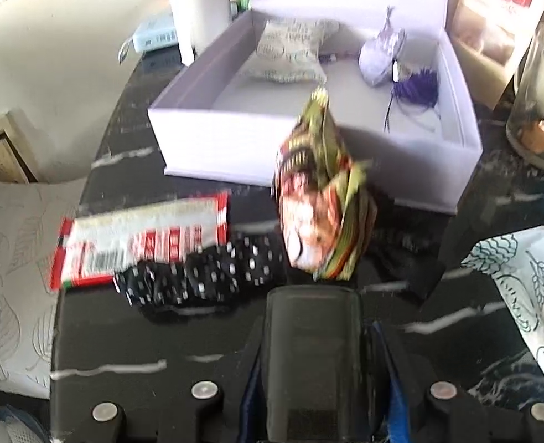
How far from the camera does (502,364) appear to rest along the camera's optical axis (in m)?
0.166

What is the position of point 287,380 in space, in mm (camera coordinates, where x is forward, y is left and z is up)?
(76, -3, -38)

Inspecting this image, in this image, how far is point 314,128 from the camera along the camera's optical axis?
0.195 metres

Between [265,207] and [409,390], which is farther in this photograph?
[265,207]

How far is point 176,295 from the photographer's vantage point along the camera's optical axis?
0.202 metres

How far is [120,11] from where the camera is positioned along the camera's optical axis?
556 mm

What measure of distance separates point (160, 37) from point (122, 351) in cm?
44.7

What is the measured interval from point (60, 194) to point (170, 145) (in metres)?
0.681

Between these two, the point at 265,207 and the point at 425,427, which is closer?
the point at 425,427

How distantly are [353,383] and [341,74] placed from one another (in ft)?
1.099

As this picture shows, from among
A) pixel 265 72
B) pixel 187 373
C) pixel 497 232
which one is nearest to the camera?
pixel 187 373

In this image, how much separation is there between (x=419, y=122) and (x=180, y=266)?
0.248m

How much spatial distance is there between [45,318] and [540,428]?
74.9 cm

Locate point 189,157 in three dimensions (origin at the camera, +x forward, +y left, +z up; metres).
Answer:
(0.272, 0.069, 0.052)

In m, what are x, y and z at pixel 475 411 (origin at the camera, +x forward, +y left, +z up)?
(0.057, -0.044, -0.042)

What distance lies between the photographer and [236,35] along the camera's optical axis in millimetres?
341

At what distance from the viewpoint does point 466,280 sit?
0.205 meters

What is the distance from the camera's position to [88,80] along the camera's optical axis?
2.175 ft

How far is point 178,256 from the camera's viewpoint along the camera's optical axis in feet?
0.753

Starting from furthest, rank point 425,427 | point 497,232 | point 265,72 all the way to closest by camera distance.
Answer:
point 265,72 > point 497,232 > point 425,427

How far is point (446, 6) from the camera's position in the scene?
0.283 meters

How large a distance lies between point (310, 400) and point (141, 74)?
47.4 cm

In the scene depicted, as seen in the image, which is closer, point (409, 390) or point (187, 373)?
point (409, 390)
